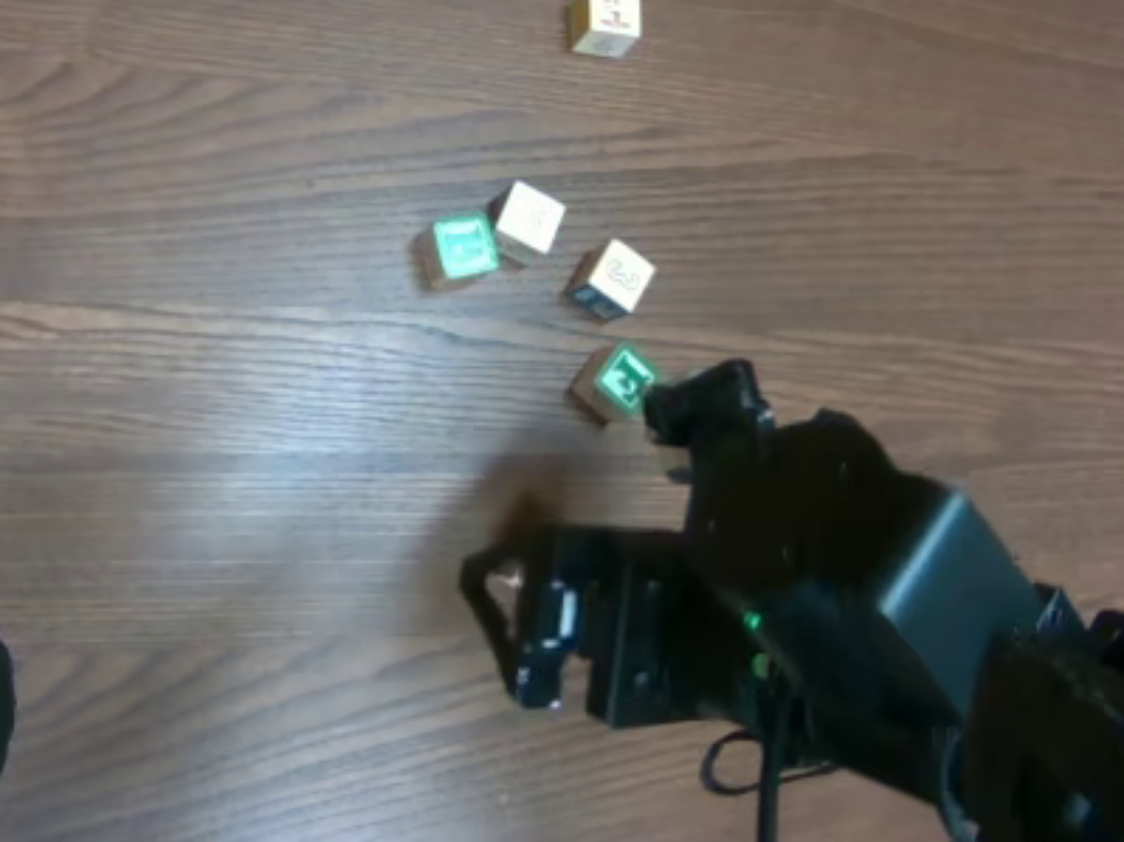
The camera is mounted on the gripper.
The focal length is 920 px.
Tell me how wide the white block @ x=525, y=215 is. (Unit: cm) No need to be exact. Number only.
4
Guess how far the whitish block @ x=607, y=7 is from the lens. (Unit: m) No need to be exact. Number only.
0.51
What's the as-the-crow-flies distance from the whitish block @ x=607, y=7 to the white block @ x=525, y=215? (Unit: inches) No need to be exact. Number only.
5
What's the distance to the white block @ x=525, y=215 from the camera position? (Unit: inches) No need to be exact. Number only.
19
